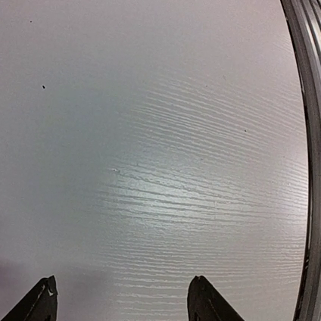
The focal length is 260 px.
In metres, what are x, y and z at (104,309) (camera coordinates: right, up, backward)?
(-0.034, -0.099, -0.148)

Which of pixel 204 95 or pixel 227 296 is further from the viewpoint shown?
pixel 204 95

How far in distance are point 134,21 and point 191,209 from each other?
6.50 inches

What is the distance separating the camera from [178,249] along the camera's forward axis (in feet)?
0.57

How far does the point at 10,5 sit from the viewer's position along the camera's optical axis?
169 millimetres

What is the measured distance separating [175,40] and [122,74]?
0.07 metres

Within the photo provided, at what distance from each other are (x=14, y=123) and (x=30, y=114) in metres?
0.01

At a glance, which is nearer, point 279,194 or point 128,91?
point 128,91

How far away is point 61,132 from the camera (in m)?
0.16

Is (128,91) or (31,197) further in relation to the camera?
(128,91)

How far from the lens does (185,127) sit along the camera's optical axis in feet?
0.65

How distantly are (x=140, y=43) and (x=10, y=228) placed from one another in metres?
0.17

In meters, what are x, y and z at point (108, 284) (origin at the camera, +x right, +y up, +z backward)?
(-0.032, -0.082, -0.153)

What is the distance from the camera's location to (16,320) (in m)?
0.06

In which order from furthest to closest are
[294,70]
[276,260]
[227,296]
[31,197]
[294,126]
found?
[294,70] > [294,126] > [276,260] > [227,296] > [31,197]

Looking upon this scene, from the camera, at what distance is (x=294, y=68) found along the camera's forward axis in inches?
10.59

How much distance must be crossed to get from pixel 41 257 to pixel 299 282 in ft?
0.75

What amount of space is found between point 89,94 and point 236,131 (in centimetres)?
12.3

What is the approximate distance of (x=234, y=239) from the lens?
191mm

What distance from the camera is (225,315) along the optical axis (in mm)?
68

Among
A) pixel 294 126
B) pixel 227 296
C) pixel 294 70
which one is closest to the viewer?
pixel 227 296

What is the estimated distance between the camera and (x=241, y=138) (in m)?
0.21

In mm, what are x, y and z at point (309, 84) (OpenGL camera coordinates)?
(185, 91, -273)
